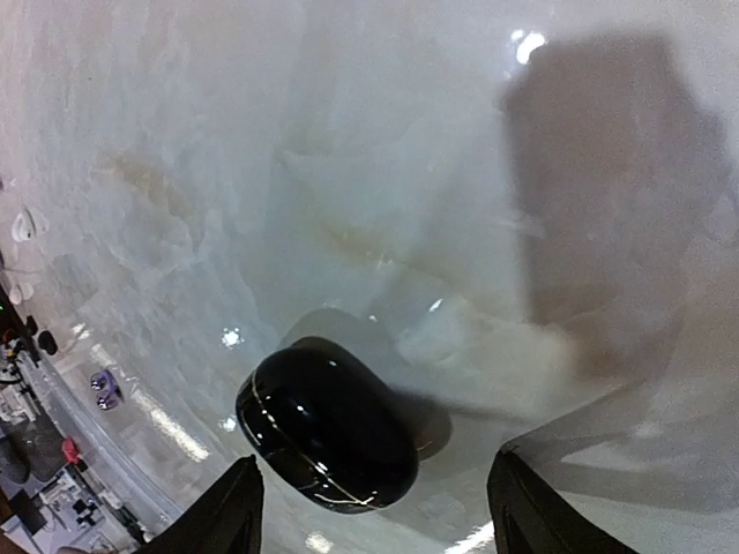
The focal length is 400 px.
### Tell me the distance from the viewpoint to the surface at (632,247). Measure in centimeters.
6.0

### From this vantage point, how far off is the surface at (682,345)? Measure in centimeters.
6.1

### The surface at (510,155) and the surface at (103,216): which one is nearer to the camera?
surface at (510,155)

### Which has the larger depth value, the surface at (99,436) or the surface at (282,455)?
surface at (99,436)

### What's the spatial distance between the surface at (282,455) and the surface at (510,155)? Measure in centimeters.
8.9

